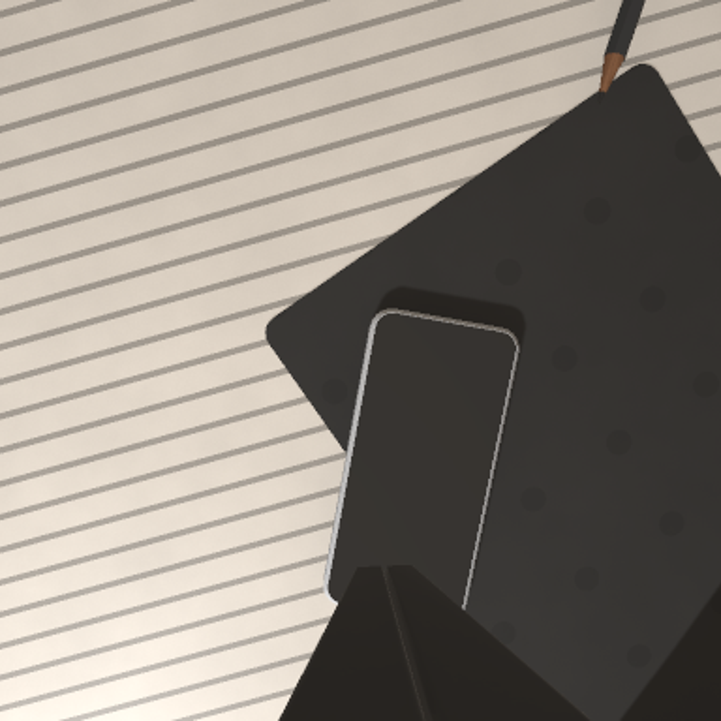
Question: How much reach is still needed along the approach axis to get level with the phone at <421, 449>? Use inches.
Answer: Approx. 6.0 inches.

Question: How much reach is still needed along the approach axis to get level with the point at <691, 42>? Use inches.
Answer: Approx. 6.8 inches.

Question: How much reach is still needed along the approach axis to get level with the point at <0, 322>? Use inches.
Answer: Approx. 6.5 inches.

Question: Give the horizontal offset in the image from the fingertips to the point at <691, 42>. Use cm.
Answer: 15.8 centimetres right.

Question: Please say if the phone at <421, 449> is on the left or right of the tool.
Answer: Right.

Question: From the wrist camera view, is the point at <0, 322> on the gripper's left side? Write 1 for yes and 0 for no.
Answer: 1

